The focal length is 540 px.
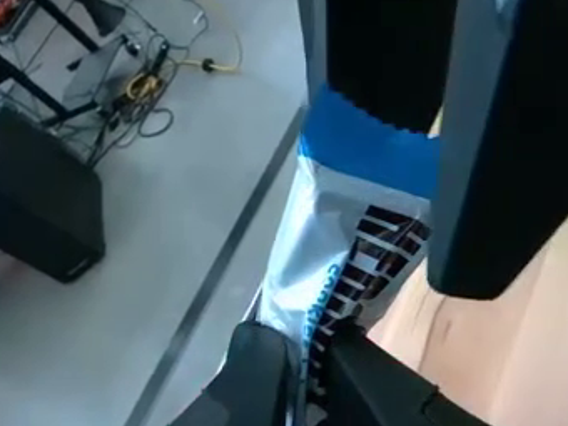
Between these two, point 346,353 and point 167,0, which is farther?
point 167,0

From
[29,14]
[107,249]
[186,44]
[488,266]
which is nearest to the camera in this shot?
[488,266]

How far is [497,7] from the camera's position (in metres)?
0.066

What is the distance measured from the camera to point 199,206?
2.126 metres

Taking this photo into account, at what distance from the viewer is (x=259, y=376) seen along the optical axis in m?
0.079

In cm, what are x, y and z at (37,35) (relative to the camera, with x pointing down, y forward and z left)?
(-138.3, 421.4, 193.2)

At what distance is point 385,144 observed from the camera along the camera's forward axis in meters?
0.096

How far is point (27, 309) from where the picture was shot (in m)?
2.476

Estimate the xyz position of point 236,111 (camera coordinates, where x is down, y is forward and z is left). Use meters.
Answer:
(-0.433, 2.348, 0.208)

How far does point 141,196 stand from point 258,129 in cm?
64.8

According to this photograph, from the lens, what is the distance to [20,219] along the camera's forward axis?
2065 millimetres

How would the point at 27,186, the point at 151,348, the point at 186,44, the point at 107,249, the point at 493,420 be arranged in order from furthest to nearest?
the point at 186,44, the point at 107,249, the point at 27,186, the point at 151,348, the point at 493,420

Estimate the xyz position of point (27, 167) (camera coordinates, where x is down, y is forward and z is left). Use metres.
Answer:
(-0.191, 2.242, 1.086)

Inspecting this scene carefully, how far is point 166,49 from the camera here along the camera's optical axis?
10.118 ft

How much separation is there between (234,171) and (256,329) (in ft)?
6.671

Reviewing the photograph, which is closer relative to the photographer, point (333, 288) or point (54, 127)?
point (333, 288)

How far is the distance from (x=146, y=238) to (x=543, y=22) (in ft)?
7.395

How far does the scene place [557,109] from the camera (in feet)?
0.228

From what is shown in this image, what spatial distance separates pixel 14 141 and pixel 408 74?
2.491 meters

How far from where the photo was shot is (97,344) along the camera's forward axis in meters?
2.024

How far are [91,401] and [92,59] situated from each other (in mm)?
2330

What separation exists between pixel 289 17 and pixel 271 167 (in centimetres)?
89.2
